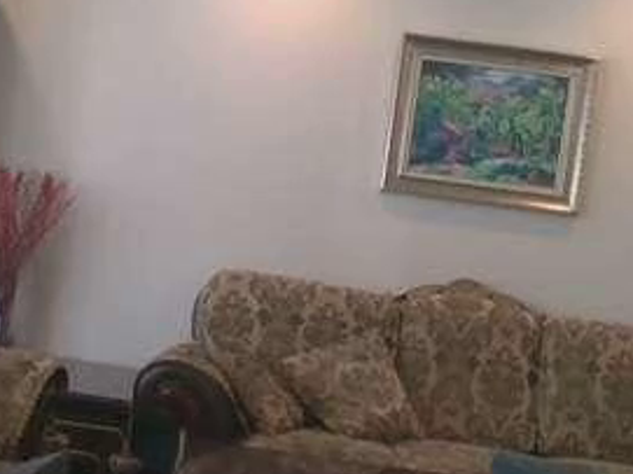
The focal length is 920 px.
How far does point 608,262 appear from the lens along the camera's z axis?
366.0 cm

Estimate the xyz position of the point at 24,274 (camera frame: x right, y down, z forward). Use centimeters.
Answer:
(-115.8, 14.9, 355.7)

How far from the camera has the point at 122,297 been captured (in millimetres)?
3572

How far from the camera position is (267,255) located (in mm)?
3606

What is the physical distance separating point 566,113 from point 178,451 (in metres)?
2.005

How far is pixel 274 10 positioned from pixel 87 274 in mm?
1275

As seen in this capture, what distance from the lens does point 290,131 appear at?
363.1 centimetres

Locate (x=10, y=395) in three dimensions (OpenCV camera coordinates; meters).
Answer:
(-0.737, 0.383, 2.150)

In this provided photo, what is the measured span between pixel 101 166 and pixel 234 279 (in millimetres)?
738

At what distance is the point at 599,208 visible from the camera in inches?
144.45

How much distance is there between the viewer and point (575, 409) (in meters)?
3.296

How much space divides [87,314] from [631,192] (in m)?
2.170

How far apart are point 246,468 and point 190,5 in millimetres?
2118

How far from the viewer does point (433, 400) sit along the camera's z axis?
129.78 inches

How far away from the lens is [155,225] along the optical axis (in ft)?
11.785

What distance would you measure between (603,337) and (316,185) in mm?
1195

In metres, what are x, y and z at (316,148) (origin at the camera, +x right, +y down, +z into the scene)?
(-0.007, -0.345, 3.633)

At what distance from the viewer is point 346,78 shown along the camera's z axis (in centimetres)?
365.0
